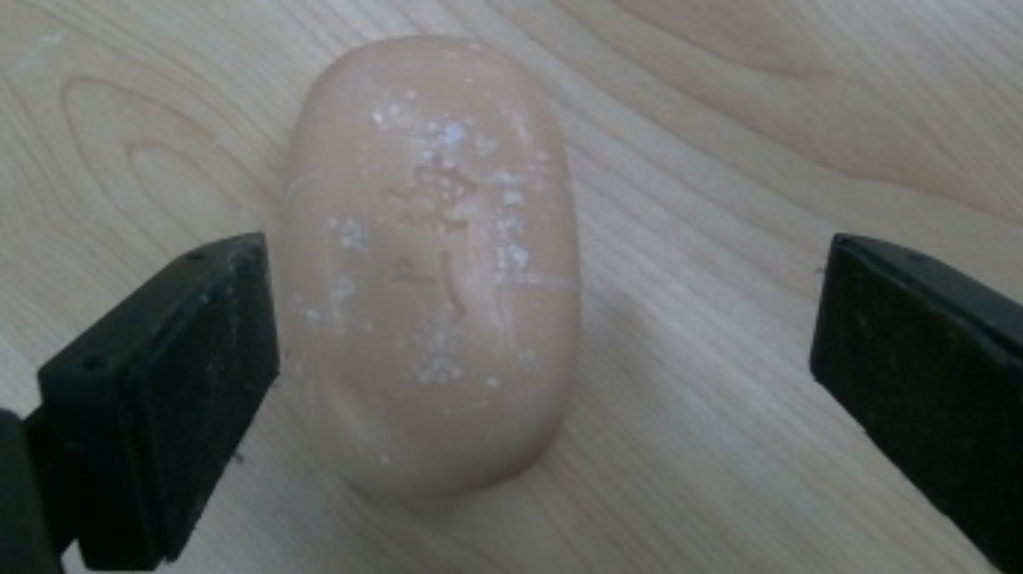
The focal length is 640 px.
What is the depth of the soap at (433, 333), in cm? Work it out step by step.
Physical span ≈ 8.7 cm
Endpoints: (402, 39), (450, 494)
Span in pixels = √((450 - 402)² + (494 - 39)²) = 458 px
Depth = focal length × physical span / span in pixels = 640 × 8.7 / 458 = 12.2 cm
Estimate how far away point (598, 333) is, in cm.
14.0
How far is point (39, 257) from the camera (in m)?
0.137
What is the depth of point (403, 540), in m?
0.131
